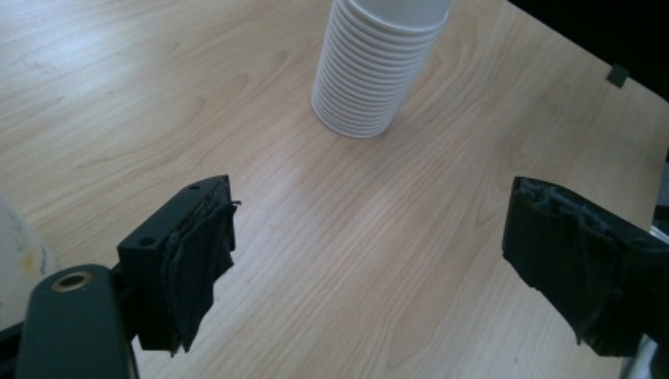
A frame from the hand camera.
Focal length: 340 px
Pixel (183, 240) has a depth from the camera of 7.0 cm.
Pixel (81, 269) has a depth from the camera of 6.6 cm.
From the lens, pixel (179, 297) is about 6.9 cm away.
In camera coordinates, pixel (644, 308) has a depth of 6.1 cm.
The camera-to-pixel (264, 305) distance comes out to 19.8 cm.
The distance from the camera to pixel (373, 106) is 25.1 cm.
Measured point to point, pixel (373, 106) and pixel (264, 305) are 15.5 cm apart.
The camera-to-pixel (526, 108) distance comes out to 35.3 cm.
